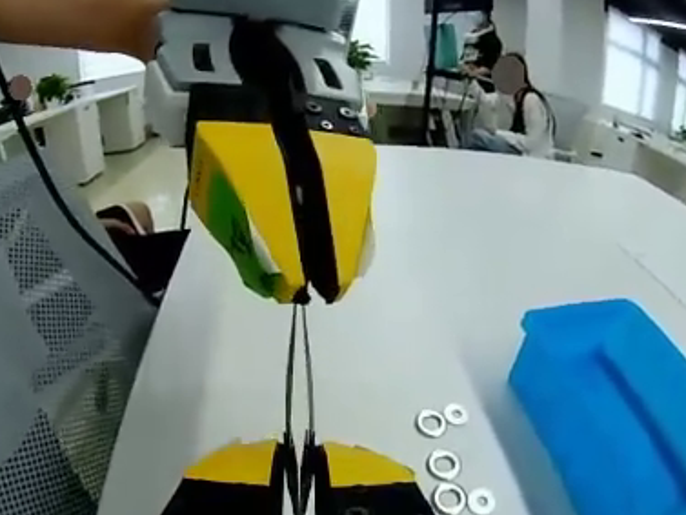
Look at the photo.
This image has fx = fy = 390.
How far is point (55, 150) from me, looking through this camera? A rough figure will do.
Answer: 255cm
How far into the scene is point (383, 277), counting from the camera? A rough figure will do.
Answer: 35cm
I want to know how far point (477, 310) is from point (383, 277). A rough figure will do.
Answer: 9cm
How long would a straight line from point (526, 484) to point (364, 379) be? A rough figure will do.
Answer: 12cm
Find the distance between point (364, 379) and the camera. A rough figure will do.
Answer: 24cm
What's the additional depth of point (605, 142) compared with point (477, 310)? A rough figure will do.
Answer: 249cm
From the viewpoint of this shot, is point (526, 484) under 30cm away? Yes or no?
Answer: yes
